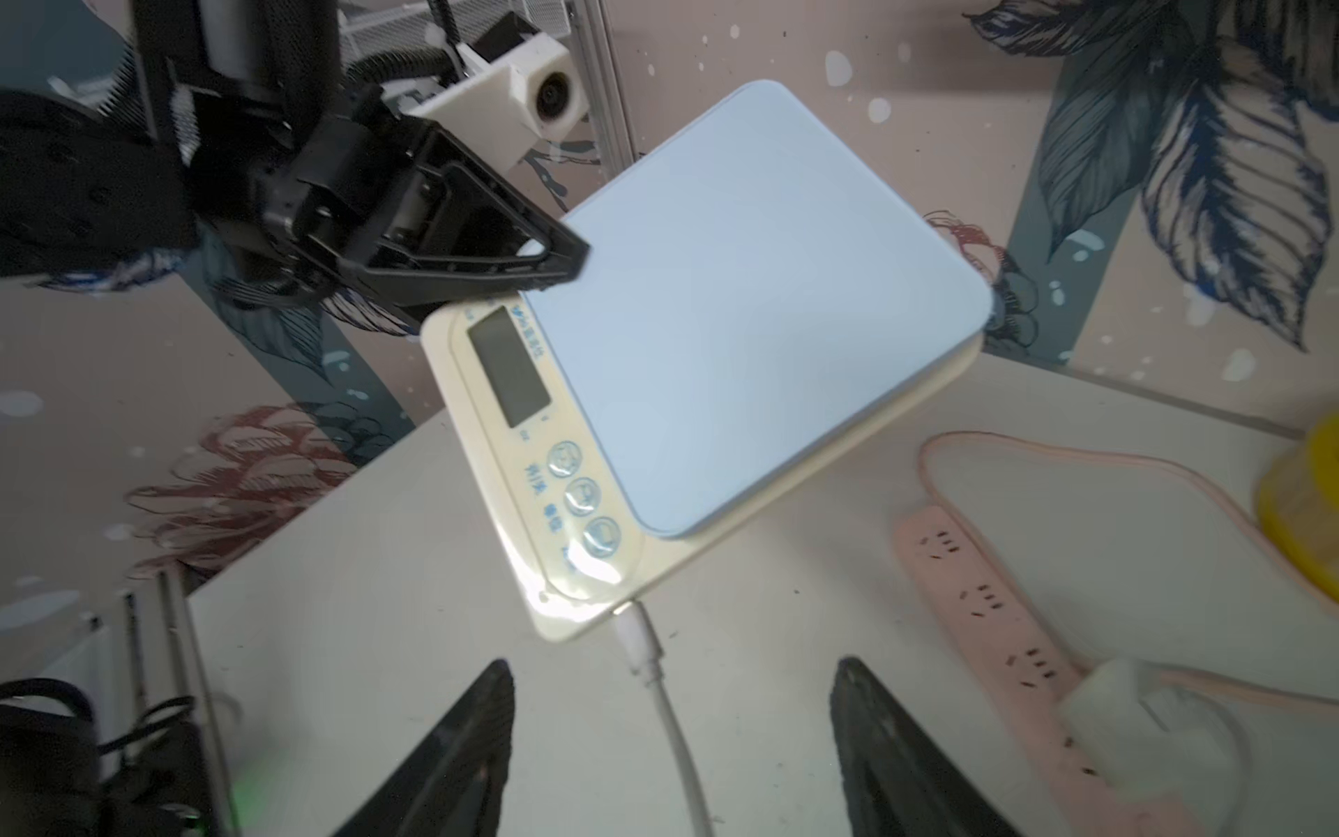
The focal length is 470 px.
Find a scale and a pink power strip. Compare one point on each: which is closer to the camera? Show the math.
Scale: at (769, 309), depth ≈ 15.2 cm
Pink power strip: at (1025, 672), depth ≈ 28.2 cm
Compare the depths: 15.2 < 28.2
Closer to the camera: scale
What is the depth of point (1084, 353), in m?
0.487
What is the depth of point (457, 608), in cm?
41.8
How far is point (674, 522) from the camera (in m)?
0.141
